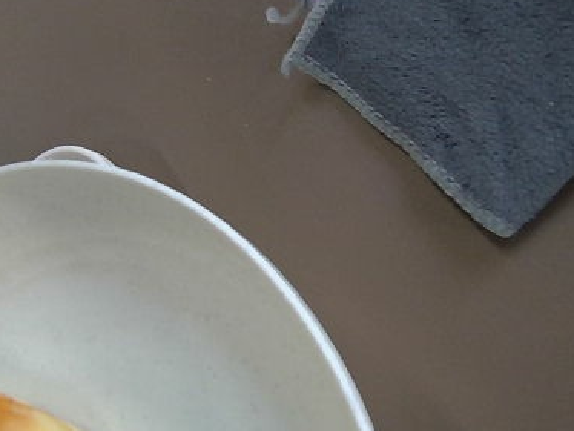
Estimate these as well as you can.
**Question:** Check: pixel (491,123) nearer than 18 centimetres to camera? Yes or no?
**Answer:** no

**Question:** Which has the larger depth value, pixel (309,384) or pixel (567,164)?
**Answer:** pixel (567,164)

**Question:** how about pixel (560,255), is it farther than 52 centimetres from the camera
Yes or no?
**Answer:** no

**Question:** How far does pixel (152,424) lie from the point of view of this shot? Round it.
**Answer:** around 21 centimetres

